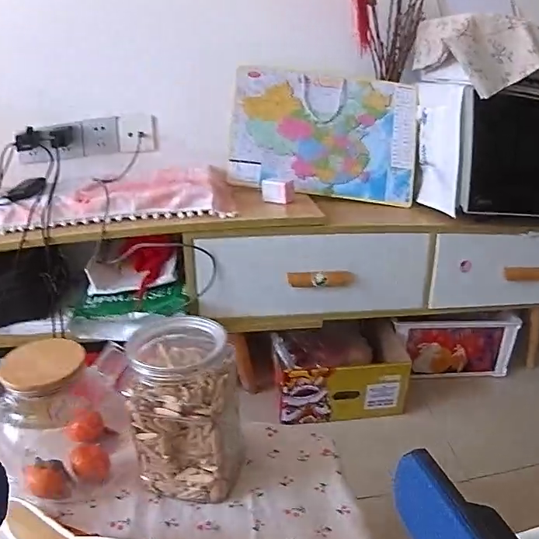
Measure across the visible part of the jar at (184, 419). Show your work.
Physical span ≈ 16.9 cm
Edges: (174, 317), (193, 501)
Apparent span = √((193 - 174)² + (501 - 317)²) = 185 px
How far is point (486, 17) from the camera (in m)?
0.610
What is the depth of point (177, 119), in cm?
103.9
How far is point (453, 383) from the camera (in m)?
1.037
